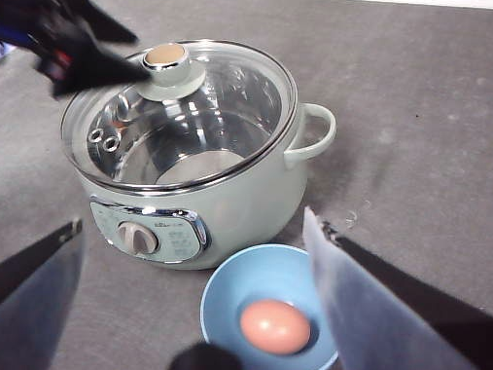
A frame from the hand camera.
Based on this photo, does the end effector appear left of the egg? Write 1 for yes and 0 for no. 1
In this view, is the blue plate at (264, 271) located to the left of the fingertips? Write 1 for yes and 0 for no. 0
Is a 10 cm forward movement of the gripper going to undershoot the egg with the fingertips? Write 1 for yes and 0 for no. 1
